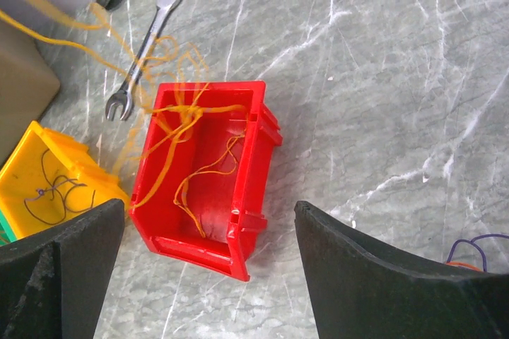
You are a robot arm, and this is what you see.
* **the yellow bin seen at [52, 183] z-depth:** 48.3 cm
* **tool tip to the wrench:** 35.7 cm
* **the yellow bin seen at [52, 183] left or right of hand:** left
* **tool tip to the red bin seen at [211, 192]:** 20.9 cm
